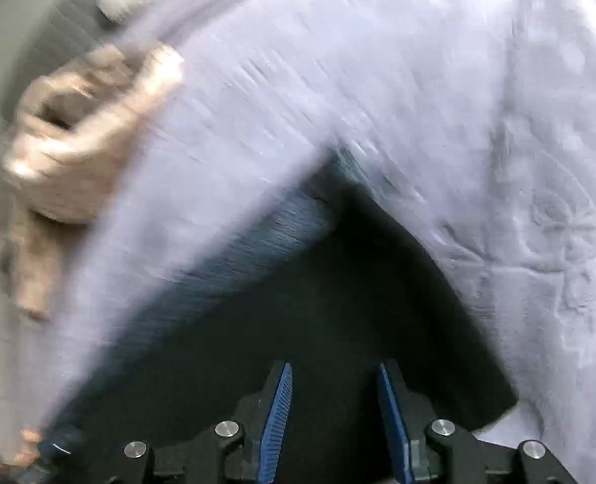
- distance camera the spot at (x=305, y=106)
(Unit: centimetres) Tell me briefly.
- The spot at (x=305, y=106) is at a depth of 18.5 centimetres.
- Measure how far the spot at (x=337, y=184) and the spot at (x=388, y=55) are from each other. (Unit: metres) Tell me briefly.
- The spot at (x=388, y=55) lies at a distance from the spot at (x=337, y=184) of about 0.098 metres.
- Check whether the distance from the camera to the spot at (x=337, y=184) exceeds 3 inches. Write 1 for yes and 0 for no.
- 1
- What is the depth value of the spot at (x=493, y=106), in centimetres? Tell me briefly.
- The spot at (x=493, y=106) lies at roughly 12.7 centimetres from the camera.
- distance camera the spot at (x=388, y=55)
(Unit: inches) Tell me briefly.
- The spot at (x=388, y=55) sits 6.7 inches from the camera.
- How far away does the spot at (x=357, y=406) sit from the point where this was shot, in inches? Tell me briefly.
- The estimated depth of the spot at (x=357, y=406) from the camera is 4.7 inches.
